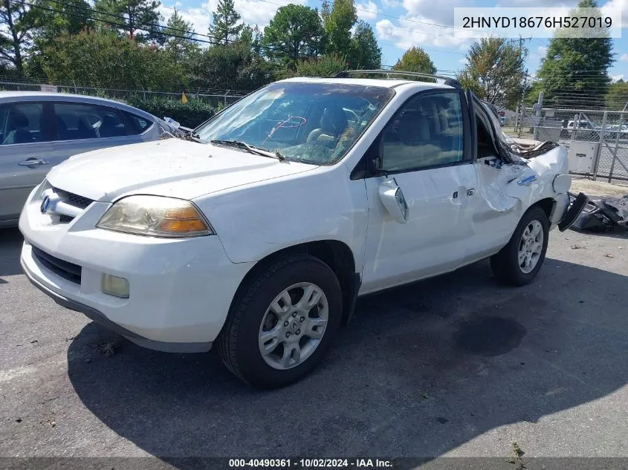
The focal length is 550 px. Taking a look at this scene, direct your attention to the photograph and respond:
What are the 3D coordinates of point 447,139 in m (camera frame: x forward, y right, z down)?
(4.30, 1.05, -0.75)

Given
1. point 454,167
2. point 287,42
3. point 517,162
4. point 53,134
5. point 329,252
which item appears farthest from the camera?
point 287,42

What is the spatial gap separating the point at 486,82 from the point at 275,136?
154ft

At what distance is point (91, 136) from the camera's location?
636 centimetres

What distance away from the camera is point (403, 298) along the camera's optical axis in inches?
196

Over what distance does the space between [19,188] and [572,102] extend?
6181cm

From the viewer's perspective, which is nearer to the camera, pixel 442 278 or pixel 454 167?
pixel 454 167

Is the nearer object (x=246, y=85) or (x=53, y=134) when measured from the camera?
(x=53, y=134)

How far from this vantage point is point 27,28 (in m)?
47.5

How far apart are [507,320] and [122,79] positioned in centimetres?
2478

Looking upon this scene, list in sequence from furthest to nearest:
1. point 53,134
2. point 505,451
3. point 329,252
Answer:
point 53,134 > point 329,252 > point 505,451

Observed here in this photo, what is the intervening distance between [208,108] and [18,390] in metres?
17.6

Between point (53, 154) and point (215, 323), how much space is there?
409 centimetres

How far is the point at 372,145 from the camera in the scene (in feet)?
11.8

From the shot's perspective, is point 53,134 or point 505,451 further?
point 53,134

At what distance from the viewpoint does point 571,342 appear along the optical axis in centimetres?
428

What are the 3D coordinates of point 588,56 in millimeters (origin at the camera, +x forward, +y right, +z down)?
(58906, 29641, -19307)

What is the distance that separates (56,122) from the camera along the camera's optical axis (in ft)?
20.1

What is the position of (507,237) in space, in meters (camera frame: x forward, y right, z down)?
(5.02, 1.78, 0.02)

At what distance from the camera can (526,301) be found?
16.8ft

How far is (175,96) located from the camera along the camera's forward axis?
68.1ft

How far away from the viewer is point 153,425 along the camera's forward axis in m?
2.89

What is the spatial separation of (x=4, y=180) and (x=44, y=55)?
43.4 metres
